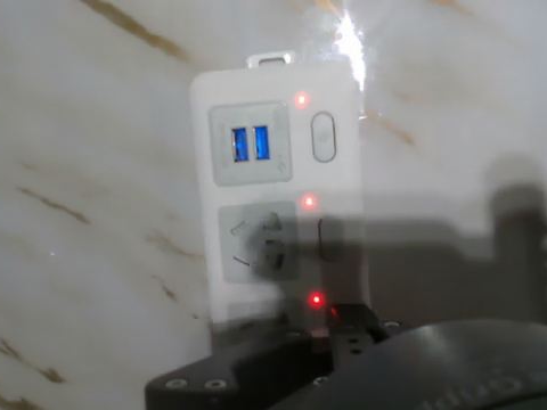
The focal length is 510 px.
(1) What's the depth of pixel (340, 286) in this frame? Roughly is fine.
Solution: About 221 mm from the camera.
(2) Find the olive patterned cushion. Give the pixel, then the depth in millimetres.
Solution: I can't find the olive patterned cushion in this picture.
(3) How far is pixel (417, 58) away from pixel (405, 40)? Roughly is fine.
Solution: Looks like 10 mm.
